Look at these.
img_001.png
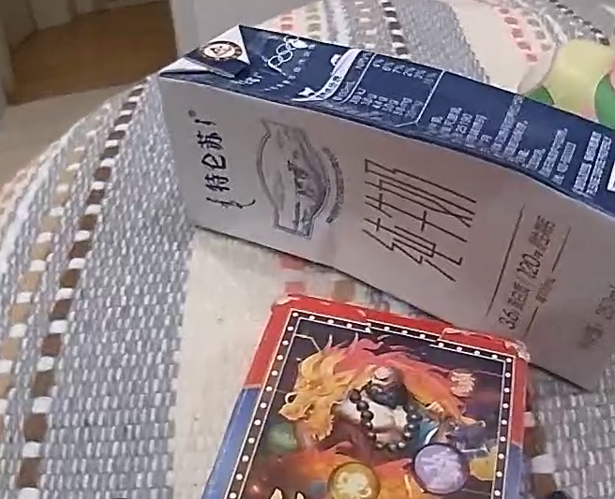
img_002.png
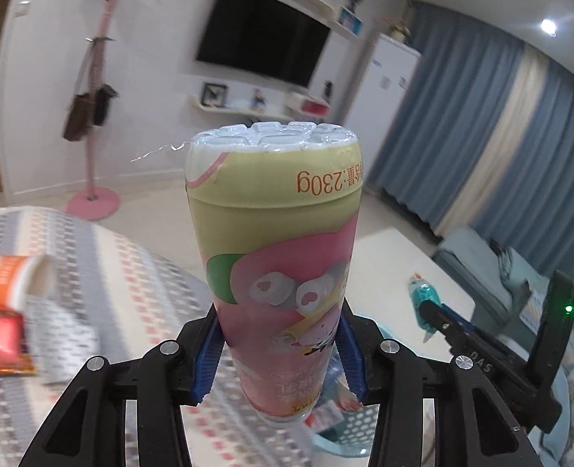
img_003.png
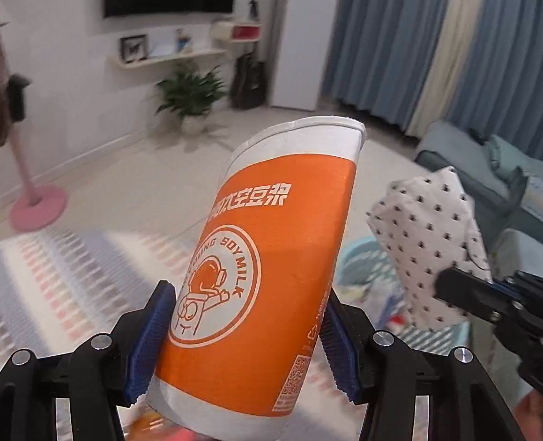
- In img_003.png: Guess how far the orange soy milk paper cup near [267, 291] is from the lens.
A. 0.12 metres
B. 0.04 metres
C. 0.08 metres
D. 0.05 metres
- C. 0.08 metres
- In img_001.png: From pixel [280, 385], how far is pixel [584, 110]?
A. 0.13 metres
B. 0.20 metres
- A. 0.13 metres
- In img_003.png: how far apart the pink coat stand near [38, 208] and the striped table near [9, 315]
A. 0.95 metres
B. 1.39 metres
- B. 1.39 metres
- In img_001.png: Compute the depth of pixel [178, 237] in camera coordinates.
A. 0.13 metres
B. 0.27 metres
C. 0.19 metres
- C. 0.19 metres
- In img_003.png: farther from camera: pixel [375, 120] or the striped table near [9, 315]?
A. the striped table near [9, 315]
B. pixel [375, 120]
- B. pixel [375, 120]
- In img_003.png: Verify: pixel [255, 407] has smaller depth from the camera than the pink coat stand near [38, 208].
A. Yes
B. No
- A. Yes
